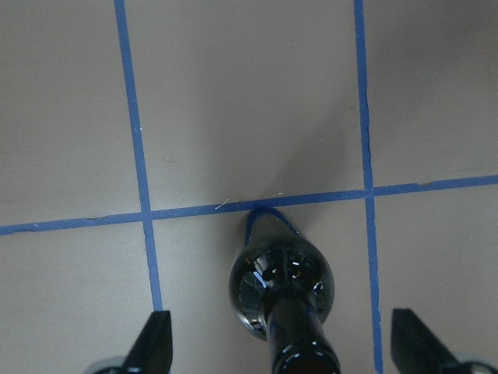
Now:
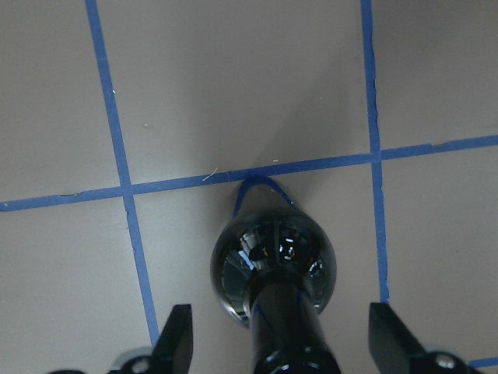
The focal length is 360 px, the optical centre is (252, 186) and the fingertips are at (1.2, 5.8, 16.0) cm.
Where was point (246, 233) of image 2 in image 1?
[259, 257]
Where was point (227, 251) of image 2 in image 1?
[243, 272]
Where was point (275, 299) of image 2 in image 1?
[285, 310]
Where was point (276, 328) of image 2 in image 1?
[288, 333]
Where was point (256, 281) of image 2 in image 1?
[269, 297]
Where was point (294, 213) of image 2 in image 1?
[299, 241]
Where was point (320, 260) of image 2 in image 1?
[321, 281]
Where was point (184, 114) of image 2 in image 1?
[201, 151]
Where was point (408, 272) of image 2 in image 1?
[397, 297]
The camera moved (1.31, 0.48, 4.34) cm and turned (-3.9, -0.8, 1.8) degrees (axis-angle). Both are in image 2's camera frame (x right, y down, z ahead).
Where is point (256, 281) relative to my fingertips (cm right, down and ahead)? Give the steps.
Same point in image 1: (269, 297)
Lens distortion: small
With the camera's turn undone = (269, 297) rotated by (3.9, 0.8, -1.8) degrees = (277, 270)
Disparity in x = 277 - 256 = 21 px
Pixels from centre = 277 - 252 = 25 px
Depth = (focal length * move right - pixels from centre * move ahead) / disparity = (360 * 1.31 - 25 * 4.34) / 21 = (471.6 - 108.5) / 21 = 363.1 / 21 = 17.3 cm
Right of the camera = (x - centre x) * depth / focal length = (256 - 252) * 17.3 / 360 = 0.2 cm
Down from the camera = (y - centre y) * depth / focal length = (281 - 186) * 17.3 / 360 = 4.6 cm
Offset = (right, down, depth) - fingertips = (0.2, 4.6, 17.3) - (1.2, 5.8, 16.0) = (-1.0, -1.2, 1.3) cm
Between the fingers? maybe
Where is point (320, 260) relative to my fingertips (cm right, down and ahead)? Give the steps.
Same point in image 1: (321, 281)
Lens distortion: small
With the camera's turn undone = (321, 281) rotated by (3.9, 0.8, -1.8) degrees = (328, 253)
Disparity in x = 328 - 320 = 8 px, too small to triangulate
Estimated depth: about 19.3 cm
Right of the camera = (x - centre x) * depth / focal length = (320 - 252) * 19.3 / 360 = 3.6 cm
Down from the camera = (y - centre y) * depth / focal length = (260 - 186) * 19.3 / 360 = 4.0 cm
Offset = (right, down, depth) - fingertips = (3.6, 4.0, 19.3) - (1.2, 5.8, 16.0) = (2.4, -1.8, 3.3) cm
Between the fingers? no
